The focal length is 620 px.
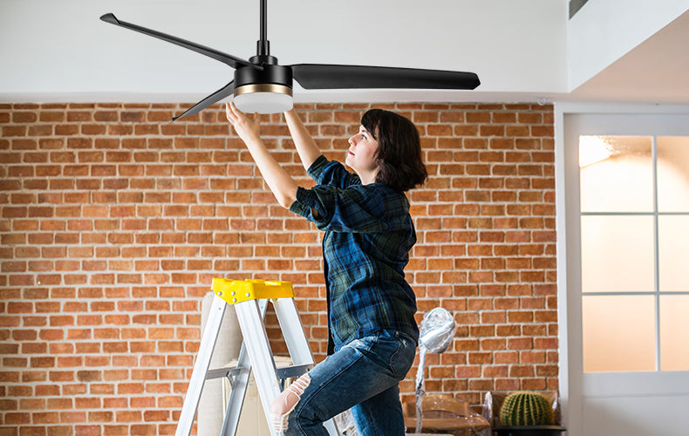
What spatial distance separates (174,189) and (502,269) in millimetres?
1842

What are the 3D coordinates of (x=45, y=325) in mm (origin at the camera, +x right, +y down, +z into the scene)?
(-1588, 572, 3291)

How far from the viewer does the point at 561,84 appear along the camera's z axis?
3.17 metres

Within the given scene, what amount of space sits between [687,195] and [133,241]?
3116 millimetres

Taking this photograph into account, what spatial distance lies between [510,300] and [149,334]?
6.43ft

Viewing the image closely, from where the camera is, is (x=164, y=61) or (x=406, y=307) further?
(x=164, y=61)

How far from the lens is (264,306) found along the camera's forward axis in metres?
2.11

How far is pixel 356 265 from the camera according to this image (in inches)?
66.8

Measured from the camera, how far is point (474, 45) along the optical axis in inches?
123

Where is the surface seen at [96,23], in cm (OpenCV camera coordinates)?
(-125, -98, 312)

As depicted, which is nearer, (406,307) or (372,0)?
(406,307)

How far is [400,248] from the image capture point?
176cm

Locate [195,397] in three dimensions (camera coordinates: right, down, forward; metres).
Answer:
(-0.45, 0.54, 1.87)

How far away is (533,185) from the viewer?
3.43m

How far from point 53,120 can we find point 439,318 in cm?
229

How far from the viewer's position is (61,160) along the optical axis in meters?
3.34

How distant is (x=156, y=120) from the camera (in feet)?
11.0

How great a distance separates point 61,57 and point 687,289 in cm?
360

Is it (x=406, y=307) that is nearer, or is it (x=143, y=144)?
(x=406, y=307)

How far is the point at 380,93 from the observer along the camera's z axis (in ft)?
10.5

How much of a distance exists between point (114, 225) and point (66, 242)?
0.27 metres
